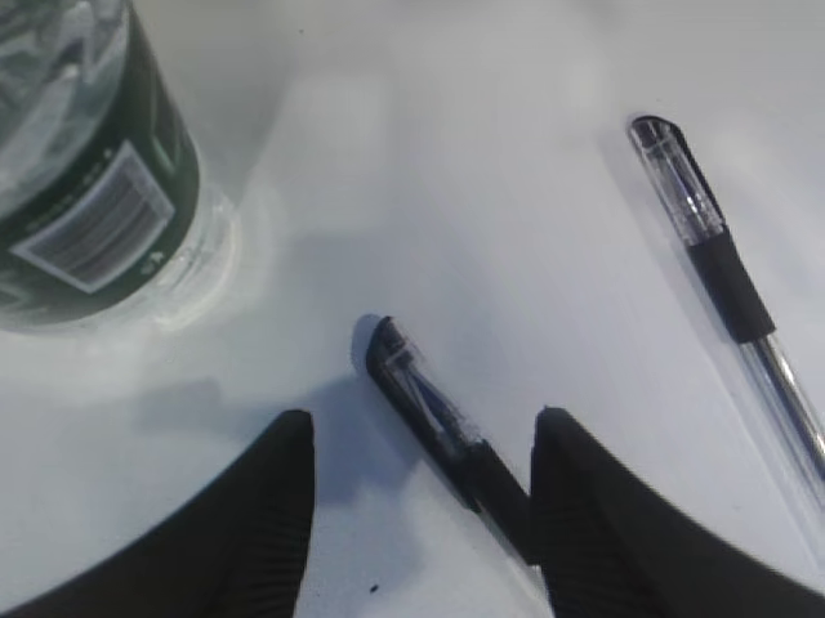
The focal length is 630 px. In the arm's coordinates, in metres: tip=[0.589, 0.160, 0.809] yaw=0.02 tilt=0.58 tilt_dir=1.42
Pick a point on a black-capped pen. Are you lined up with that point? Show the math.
Black-capped pen: pixel (432, 406)
Spot straight below the gripper: (405, 446)
Gap right in the image ≈ 0.006 m
Gap up in the image ≈ 0.010 m
Image right, in the arm's axes = (cos(yaw), sin(yaw)) = (cos(0.02), sin(0.02)) = (1.000, 0.020)
Image up, in the arm's axes = (-sin(yaw), cos(yaw)) = (-0.020, 1.000)
Move = gap right · image right + gap up · image up = 0.006 · (1.000, 0.020) + 0.010 · (-0.020, 1.000) = (0.006, 0.010) m
New position = tip + move = (0.589, 0.160) + (0.006, 0.010) = (0.595, 0.170) m
Length of the move = √(0.006² + 0.010²) = 0.012 m
Lined up (within 0.02 m)? 0.012 < 0.02, so yes
